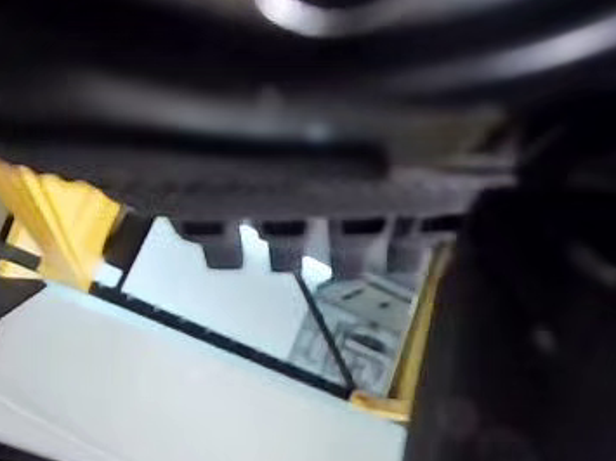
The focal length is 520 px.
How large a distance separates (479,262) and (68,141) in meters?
0.041

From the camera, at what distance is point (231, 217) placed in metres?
0.080

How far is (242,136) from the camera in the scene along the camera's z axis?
0.053 metres

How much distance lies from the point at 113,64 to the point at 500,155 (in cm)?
3.7

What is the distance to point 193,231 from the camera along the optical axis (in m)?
0.093

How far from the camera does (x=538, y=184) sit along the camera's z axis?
0.169 ft

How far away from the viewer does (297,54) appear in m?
0.048

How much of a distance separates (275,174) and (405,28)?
2.0 centimetres

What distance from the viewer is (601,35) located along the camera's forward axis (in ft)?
0.144

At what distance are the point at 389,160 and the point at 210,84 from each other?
19mm

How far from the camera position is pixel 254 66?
1.91 inches

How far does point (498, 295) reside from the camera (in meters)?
0.048

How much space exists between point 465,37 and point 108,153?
0.113 feet

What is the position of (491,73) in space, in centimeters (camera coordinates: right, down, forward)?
(1.5, -1.3, 4.6)

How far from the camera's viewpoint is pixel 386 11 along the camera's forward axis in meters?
0.046

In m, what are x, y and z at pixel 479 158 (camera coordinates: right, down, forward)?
(0.017, -0.007, 0.055)

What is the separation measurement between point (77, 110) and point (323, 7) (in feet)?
0.077

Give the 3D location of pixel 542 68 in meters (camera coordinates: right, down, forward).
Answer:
(0.019, -0.013, 0.046)
